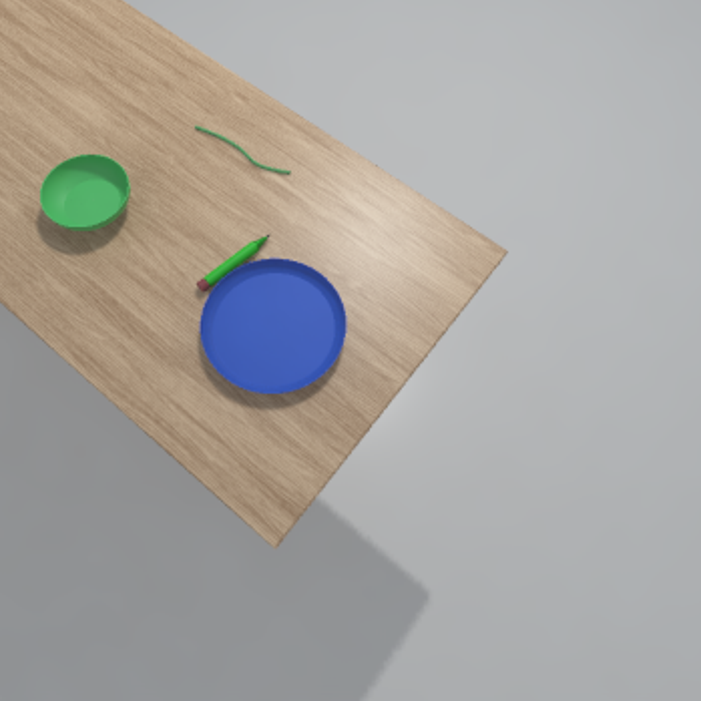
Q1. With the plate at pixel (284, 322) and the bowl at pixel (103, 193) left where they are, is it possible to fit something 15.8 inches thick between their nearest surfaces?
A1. No

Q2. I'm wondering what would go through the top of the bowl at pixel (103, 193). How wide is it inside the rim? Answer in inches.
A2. 5.3

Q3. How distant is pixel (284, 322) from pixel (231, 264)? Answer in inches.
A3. 4.9

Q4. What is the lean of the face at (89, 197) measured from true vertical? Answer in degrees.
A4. 90

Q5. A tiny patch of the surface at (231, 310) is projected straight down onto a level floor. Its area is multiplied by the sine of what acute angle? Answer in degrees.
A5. 90

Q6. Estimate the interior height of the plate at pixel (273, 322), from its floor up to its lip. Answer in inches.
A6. 0.7

